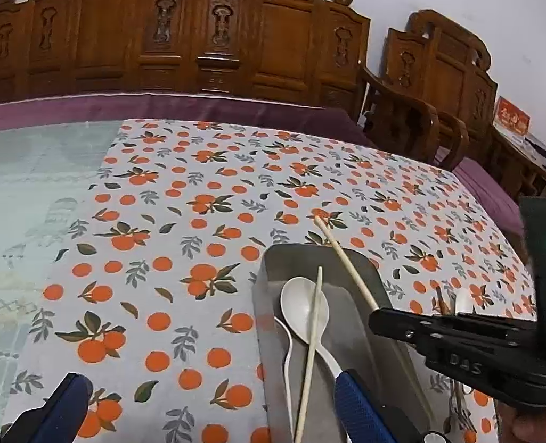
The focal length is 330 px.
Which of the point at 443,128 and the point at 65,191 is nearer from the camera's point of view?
the point at 65,191

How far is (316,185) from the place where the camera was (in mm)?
544

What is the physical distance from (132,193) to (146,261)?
137 mm

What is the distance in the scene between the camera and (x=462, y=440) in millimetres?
245

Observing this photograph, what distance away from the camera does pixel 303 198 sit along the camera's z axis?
502 millimetres

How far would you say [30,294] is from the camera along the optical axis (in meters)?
0.26

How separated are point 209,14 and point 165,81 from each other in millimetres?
332

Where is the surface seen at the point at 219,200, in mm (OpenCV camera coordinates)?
(-73, -30, 450)

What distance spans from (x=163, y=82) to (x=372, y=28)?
0.93 m

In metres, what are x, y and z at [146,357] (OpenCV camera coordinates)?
(-0.107, 0.115, 0.247)

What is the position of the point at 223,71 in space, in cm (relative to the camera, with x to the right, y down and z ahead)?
(-16.7, -60.0, 119.2)

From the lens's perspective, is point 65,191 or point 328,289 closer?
point 328,289

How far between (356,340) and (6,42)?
1615 mm

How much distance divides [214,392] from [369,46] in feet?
4.90

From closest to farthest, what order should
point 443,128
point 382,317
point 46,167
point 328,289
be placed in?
point 382,317, point 328,289, point 46,167, point 443,128

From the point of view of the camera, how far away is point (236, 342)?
282mm

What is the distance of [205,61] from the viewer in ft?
3.82

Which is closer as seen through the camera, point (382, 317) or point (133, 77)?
point (382, 317)

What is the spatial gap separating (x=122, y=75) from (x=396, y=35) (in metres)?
1.17

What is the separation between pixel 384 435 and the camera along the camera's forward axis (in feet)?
0.25

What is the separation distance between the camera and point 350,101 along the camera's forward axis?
52.22 inches

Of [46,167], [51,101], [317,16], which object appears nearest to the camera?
[46,167]

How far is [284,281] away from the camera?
0.34 metres
